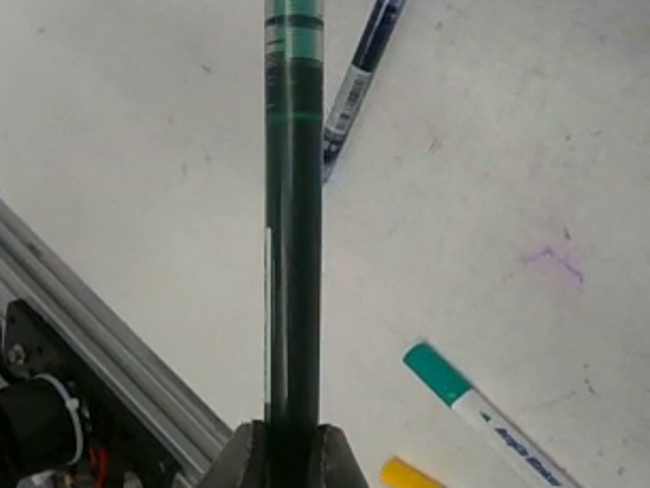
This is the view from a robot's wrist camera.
Operator: Compute the depth of point (559, 75) in camera coordinates.
[A] 56.9cm [B] 30.1cm
Robot: B
Operator: Say how far point (316, 41) is from point (399, 88).
[A] 44.0cm [B] 21.6cm
Robot: B
Operator: Does point (190, 303) lie farther from the camera than point (561, 352)?
[A] Yes [B] No
Robot: A
Operator: Report the depth value at point (310, 350).
[A] 13.9cm [B] 9.3cm [C] 4.2cm [D] 6.2cm
Robot: A
Operator: Let me know the depth of point (316, 41).
[A] 13.8cm [B] 7.5cm
Robot: A
Operator: What's the length of the vector from point (158, 382) to point (561, 352)?
[A] 27.9cm [B] 46.3cm
Robot: A
Operator: Can you tell if point (158, 382) is closer to the camera than point (399, 88)?
[A] Yes [B] No
Robot: B
Operator: What's the 3D distance point (310, 350) to point (559, 75)?
[A] 19.8cm [B] 32.7cm
Robot: A
